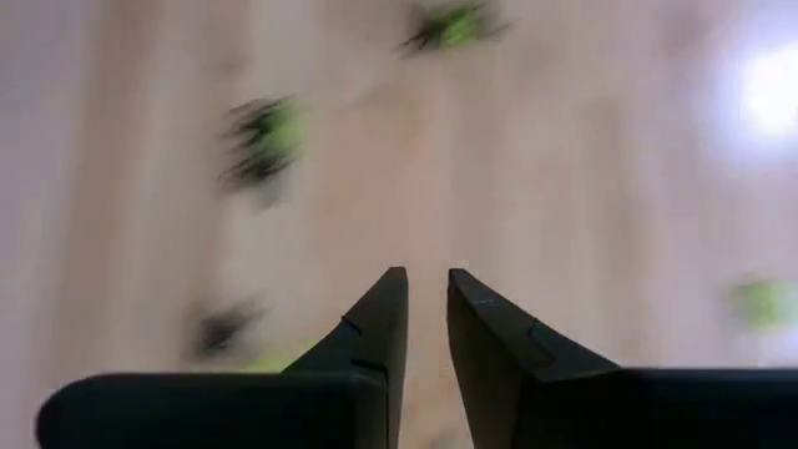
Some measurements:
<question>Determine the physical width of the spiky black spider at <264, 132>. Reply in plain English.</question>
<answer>Best guess: 2.9 cm.</answer>
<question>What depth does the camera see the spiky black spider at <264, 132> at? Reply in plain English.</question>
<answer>It's 18.9 cm away.</answer>
